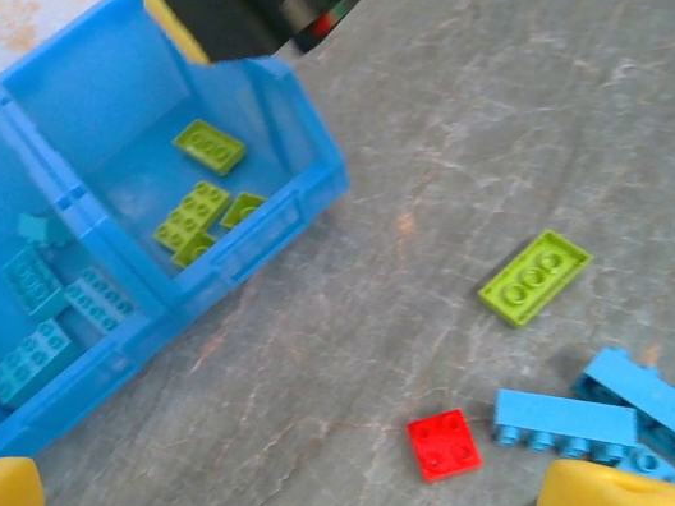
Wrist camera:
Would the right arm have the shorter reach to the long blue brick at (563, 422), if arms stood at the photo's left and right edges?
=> yes
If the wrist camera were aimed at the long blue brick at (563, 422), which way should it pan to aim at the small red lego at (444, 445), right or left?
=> left
